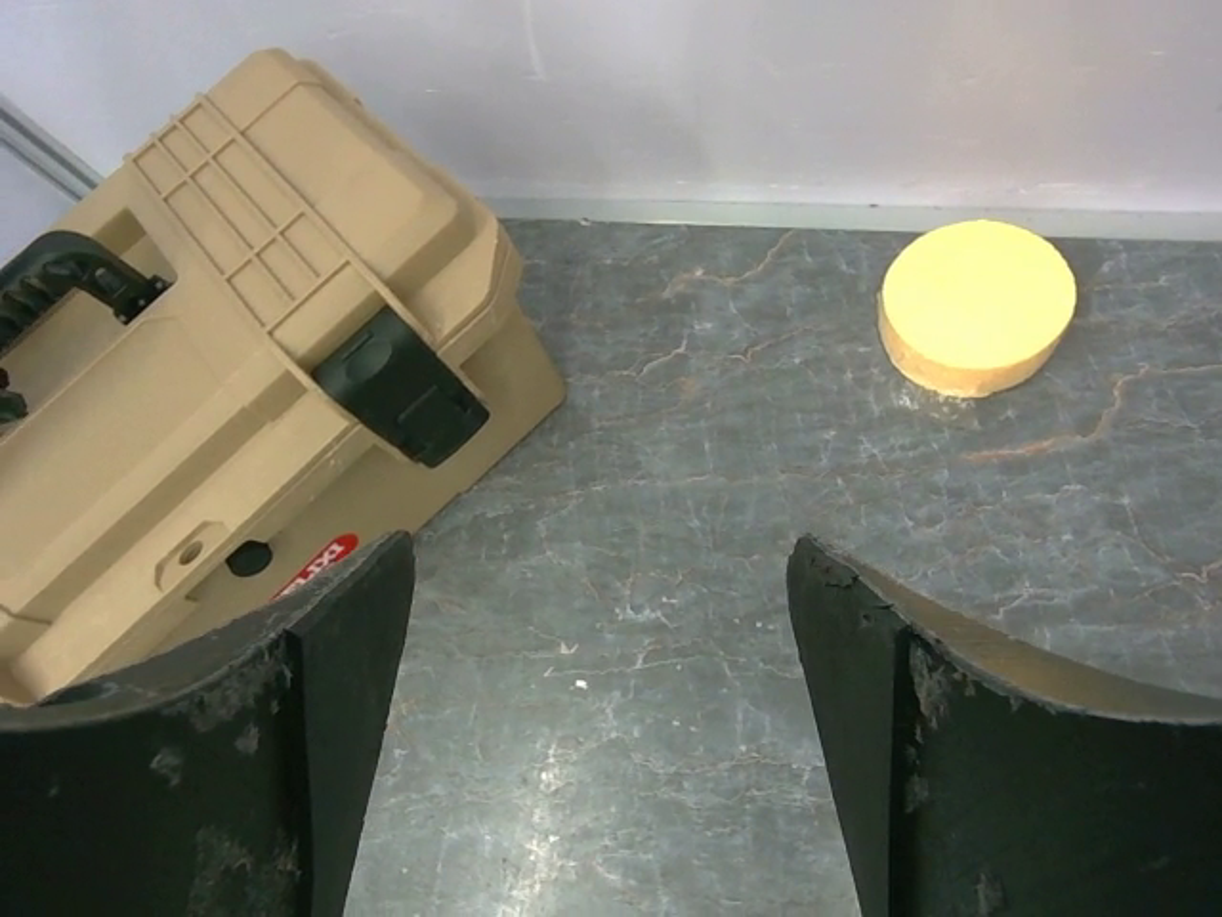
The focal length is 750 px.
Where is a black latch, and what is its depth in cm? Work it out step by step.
Location: (384, 373)
Edges: (370, 426), (438, 359)
Size in the image = √((438 - 370)² + (426 - 359)²) = 95 px
True size ≈ 4.8 cm
Distance from the camera = focal length · true size / size in the image = 750 · 4.8 / 95 = 37.9 cm
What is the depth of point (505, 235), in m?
0.381
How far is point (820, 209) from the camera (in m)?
0.554
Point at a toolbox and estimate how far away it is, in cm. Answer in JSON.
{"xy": [273, 352], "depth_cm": 34.8}
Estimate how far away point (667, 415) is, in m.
0.524
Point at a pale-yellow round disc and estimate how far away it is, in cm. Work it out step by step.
Location: (978, 297)
Edges: (890, 266), (1053, 347)
Size in the image = √((1053 - 890)² + (347 - 266)²) = 182 px
True size ≈ 10.7 cm
Distance from the camera = focal length · true size / size in the image = 750 · 10.7 / 182 = 44.1 cm
